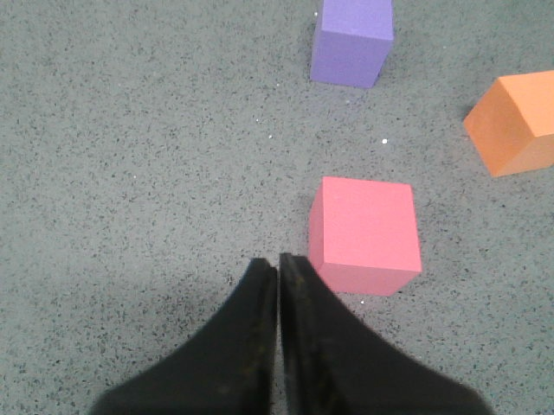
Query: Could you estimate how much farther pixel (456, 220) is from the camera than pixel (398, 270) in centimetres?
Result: 8.9
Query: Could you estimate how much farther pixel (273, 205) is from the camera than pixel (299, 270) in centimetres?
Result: 23.1
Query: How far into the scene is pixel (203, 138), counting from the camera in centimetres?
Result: 35.8
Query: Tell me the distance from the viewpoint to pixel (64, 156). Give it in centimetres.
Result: 33.6
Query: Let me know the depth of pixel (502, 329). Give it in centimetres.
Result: 30.5
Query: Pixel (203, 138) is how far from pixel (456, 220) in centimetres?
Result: 21.8
